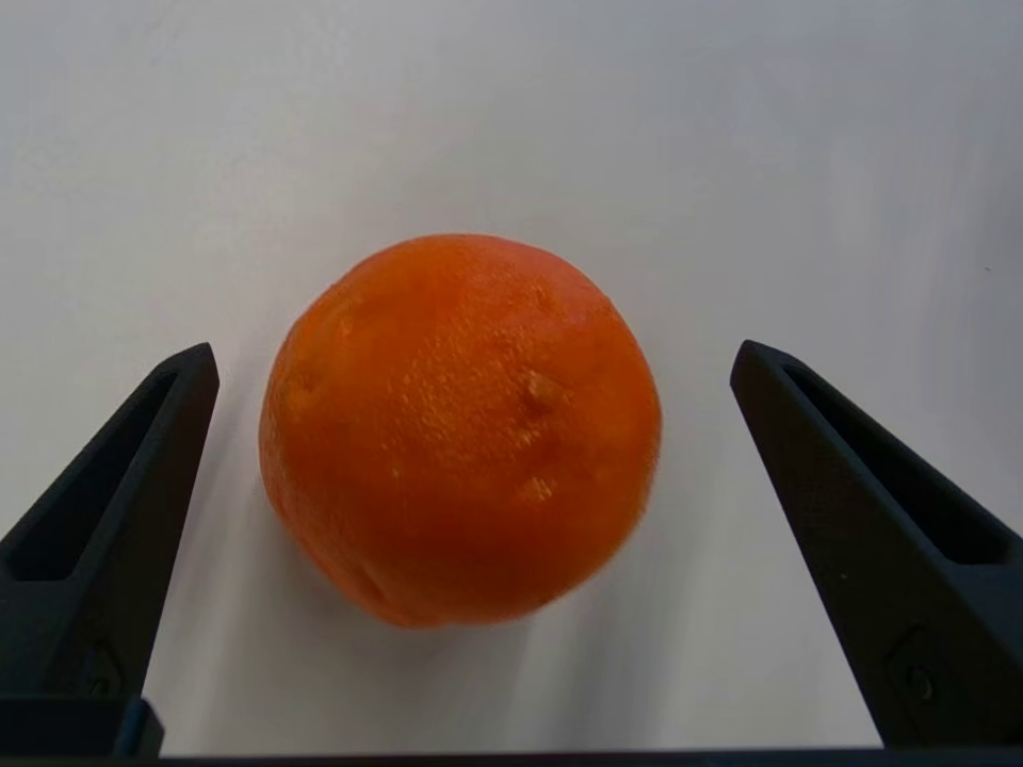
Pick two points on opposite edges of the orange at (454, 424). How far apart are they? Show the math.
Physical size ~ 6.5 cm
Endpoints: (338, 281), (583, 582)
Apparent size = sqrt((583 - 338)**2 + (582 - 281)**2) = 388 px
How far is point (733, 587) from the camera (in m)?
0.19
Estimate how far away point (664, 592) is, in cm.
18.1
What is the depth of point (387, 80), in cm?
18.6
